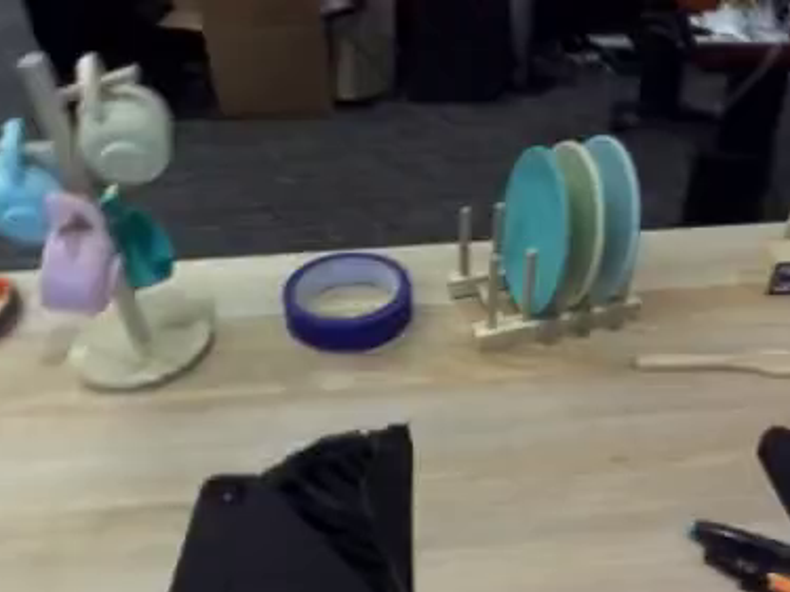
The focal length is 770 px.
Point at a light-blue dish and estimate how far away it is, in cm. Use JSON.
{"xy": [611, 156], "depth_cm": 51.9}
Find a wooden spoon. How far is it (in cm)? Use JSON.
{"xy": [765, 361], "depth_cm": 52.3}
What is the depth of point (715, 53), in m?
1.302
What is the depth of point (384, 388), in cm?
52.6
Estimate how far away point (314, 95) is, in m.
3.069
